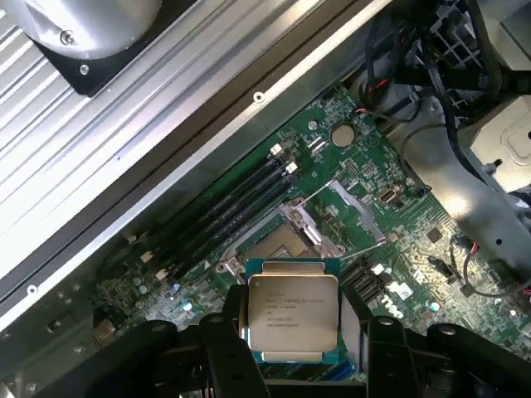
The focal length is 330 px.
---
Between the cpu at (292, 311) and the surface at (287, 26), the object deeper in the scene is the surface at (287, 26).
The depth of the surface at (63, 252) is fifteen centimetres.
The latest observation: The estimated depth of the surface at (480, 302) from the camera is twenty-nine centimetres.
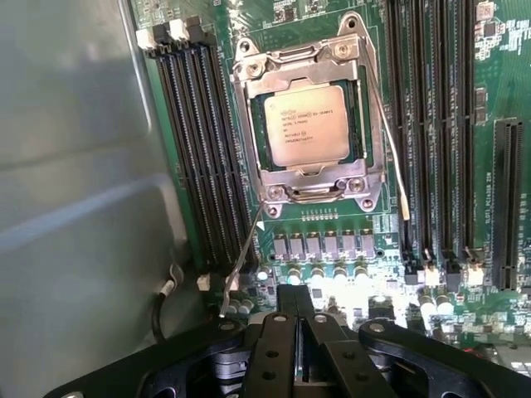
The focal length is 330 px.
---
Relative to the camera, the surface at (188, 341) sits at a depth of nine centimetres.
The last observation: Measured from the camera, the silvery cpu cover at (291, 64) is seventeen centimetres away.
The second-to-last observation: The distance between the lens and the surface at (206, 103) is fourteen centimetres.
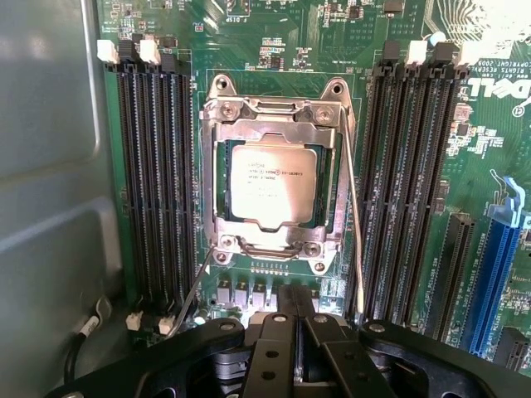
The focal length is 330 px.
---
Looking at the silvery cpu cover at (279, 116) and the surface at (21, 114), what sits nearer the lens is the surface at (21, 114).
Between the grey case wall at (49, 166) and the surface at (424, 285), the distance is nineteen centimetres.
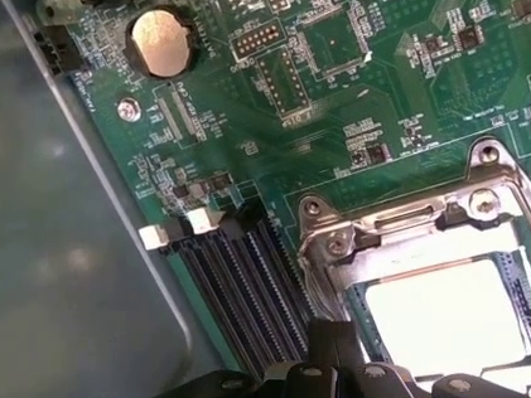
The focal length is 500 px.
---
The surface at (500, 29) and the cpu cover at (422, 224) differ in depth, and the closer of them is the surface at (500, 29).
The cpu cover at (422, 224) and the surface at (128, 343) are ten centimetres apart.
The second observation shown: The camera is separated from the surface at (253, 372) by eight centimetres.
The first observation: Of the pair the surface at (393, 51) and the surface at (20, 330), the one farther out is the surface at (393, 51).
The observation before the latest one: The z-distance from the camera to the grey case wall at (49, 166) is fourteen centimetres.
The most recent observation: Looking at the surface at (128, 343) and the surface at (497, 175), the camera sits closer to the surface at (497, 175).
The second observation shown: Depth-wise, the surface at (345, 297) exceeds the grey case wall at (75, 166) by six centimetres.
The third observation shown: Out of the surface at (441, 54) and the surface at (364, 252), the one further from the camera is the surface at (364, 252).
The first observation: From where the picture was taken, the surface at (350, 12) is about fourteen centimetres away.
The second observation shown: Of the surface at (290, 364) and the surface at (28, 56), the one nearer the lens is the surface at (290, 364).
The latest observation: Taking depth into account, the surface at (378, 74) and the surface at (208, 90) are five centimetres apart.
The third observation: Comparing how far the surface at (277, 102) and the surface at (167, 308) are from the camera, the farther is the surface at (167, 308).
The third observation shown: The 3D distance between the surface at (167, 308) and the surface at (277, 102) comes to thirteen centimetres.
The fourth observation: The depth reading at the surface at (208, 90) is sixteen centimetres.
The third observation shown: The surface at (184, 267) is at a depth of nineteen centimetres.
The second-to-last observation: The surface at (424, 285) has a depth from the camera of eighteen centimetres.
